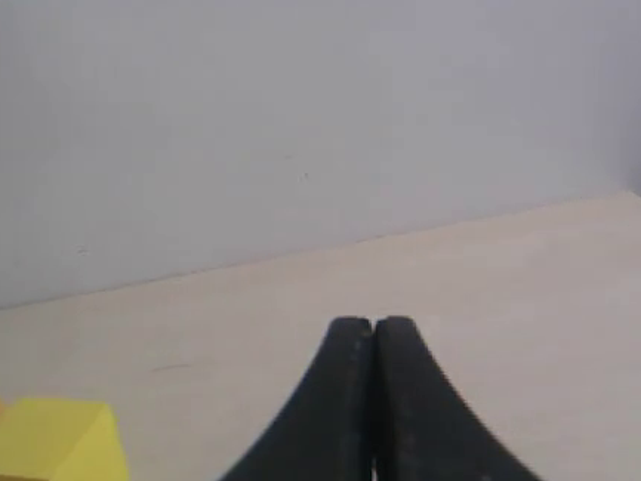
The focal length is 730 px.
Give me the range from the camera to the surface at (592, 287).
=> 60.4 centimeters
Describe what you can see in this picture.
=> A yellow block sits at the lower left of a pale tan surface, with dark gripper fingers at the bottom and a plain grey backdrop behind.
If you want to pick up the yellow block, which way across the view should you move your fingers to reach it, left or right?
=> Left
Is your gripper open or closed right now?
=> It looks closed
